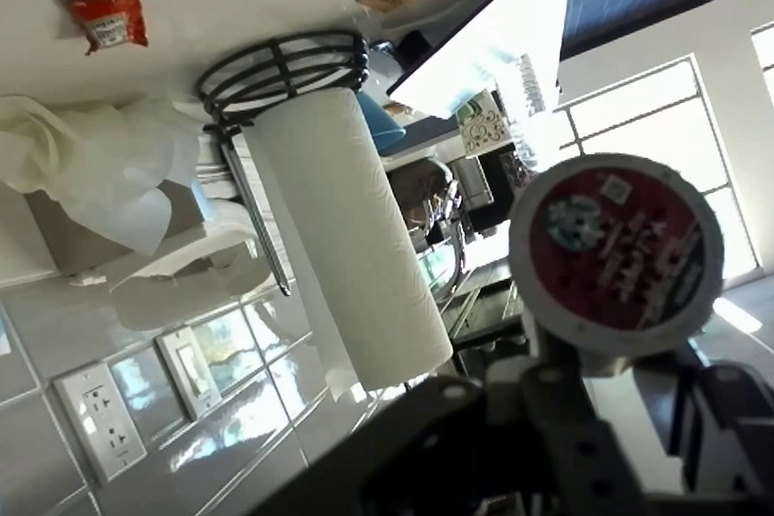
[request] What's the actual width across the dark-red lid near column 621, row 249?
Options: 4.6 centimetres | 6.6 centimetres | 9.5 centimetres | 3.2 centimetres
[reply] 4.6 centimetres
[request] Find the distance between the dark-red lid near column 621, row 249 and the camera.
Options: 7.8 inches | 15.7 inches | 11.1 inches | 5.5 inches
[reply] 5.5 inches
